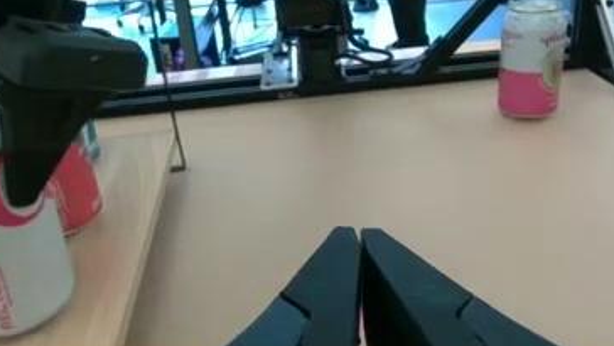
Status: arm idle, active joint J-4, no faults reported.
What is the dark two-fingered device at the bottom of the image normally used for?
Grasping and holding objects.
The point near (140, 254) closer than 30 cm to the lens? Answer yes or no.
no
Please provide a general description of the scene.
The view shows a pale tabletop with a dark gripper pointing into the frame from the bottom. Several cans stand at the sides, and on the left a dark mechanical part is positioned above a raised wooden surface. Black framing and cables run along the far edge, with a bright, bluish background beyond.
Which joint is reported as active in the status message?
J-4
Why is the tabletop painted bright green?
It is not green; it is pale tan.
